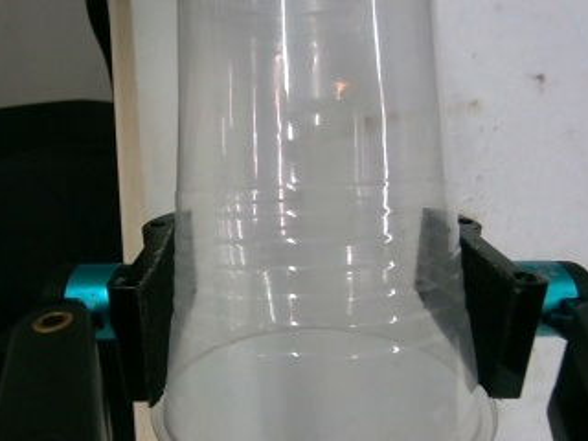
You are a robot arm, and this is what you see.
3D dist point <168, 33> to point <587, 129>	0.272 metres
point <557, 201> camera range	0.241 metres
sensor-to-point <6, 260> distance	0.329 metres
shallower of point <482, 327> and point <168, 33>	point <482, 327>
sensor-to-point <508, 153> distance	0.249 metres
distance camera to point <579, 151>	0.253 metres
